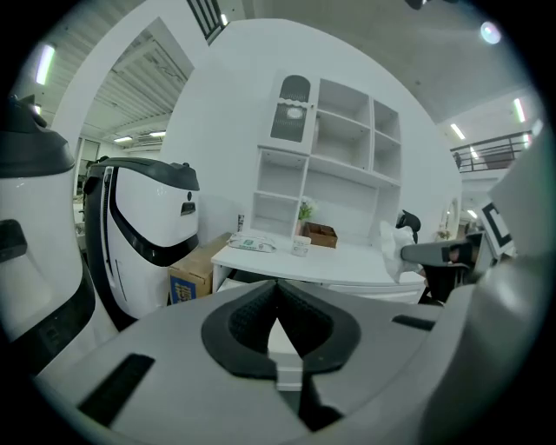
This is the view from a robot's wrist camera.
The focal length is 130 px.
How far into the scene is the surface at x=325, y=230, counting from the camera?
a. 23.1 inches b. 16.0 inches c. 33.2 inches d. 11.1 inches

c

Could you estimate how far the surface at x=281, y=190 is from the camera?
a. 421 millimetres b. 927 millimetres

b

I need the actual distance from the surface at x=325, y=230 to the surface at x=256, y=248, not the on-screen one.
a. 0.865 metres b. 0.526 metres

b

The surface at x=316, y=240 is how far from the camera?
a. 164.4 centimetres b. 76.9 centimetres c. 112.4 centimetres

b

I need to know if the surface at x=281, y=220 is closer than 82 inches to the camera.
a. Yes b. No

a

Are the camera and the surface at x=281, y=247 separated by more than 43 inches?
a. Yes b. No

b

